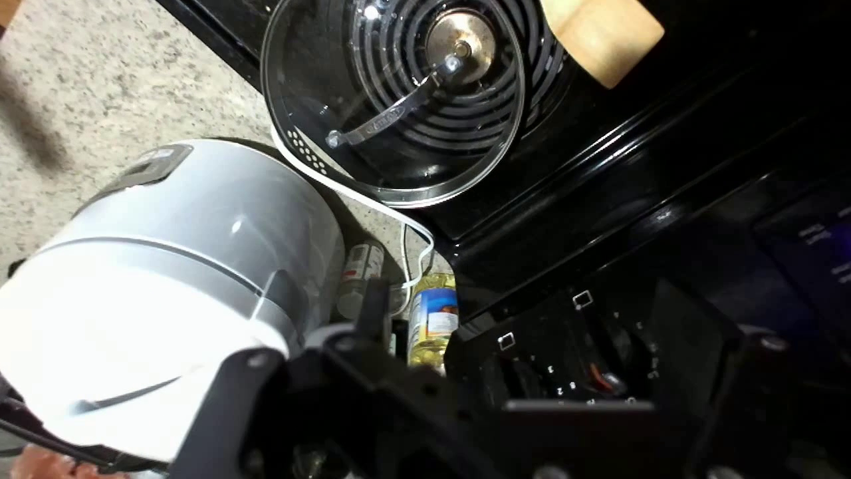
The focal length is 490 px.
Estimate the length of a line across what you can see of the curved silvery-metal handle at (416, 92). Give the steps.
Physical size ≈ 15.3 cm
Edge pixels: (332, 147), (463, 62)
Size in pixels = √((463 − 332)² + (147 − 62)²) = 156 px
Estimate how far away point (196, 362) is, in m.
0.395
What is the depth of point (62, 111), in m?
0.520
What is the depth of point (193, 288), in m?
0.356
